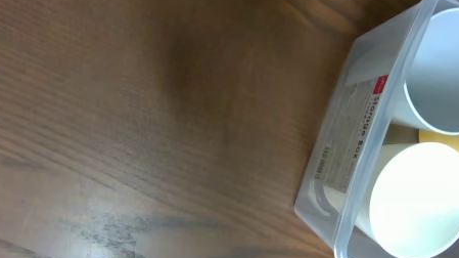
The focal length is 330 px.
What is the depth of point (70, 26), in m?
0.242
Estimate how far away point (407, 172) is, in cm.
21.1
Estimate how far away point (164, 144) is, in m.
0.264
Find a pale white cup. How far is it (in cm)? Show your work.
Position in the image: (418, 200)
Edges: (399, 257), (440, 143)
Apparent size = sqrt((440 - 399)**2 + (257 - 143)**2) = 121 px
Physical size ~ 7.6 cm
Depth = focal length * physical size / apparent size = 330 * 7.6 / 121 = 20.7 cm
